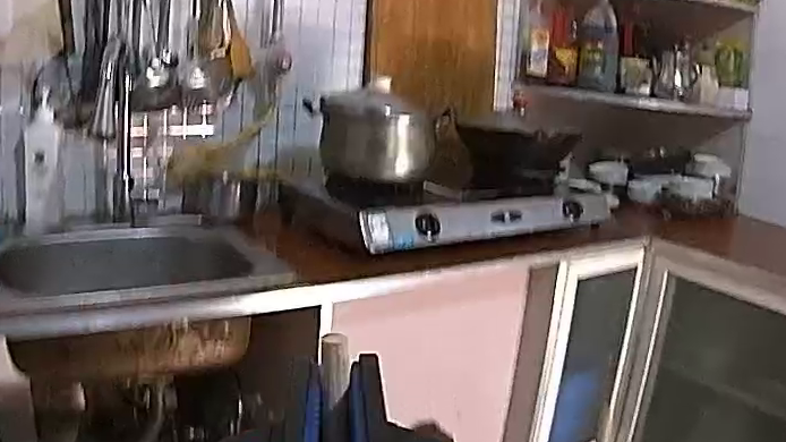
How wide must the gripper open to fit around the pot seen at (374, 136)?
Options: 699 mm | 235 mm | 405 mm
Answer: 235 mm
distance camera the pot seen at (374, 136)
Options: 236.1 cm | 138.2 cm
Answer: 138.2 cm
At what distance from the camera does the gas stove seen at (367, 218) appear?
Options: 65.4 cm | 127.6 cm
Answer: 127.6 cm
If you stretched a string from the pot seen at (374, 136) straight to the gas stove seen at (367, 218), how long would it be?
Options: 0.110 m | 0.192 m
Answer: 0.192 m
